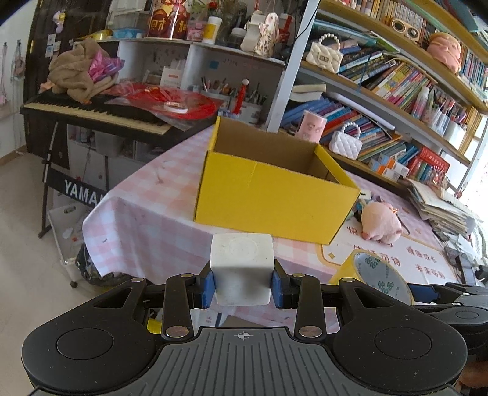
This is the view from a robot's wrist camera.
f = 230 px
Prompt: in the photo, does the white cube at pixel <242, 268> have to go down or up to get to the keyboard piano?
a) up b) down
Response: a) up

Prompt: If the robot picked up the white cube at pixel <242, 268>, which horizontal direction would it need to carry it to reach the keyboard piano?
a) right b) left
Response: b) left

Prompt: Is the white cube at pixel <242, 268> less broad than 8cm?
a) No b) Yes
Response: b) Yes

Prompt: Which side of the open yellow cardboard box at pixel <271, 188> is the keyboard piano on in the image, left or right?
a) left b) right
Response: a) left

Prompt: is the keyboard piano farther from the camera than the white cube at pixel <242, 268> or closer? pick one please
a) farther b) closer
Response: a) farther

